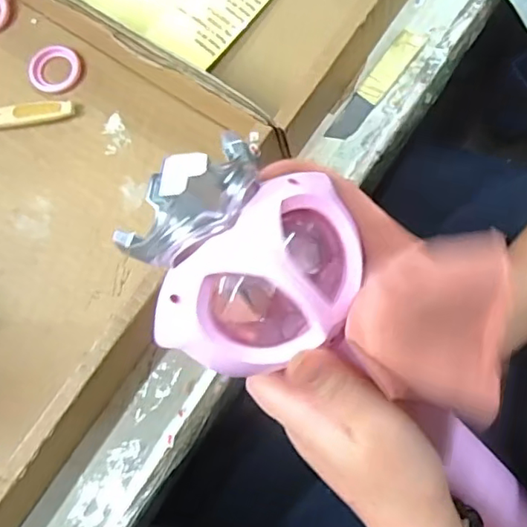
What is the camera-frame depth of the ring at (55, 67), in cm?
42.6
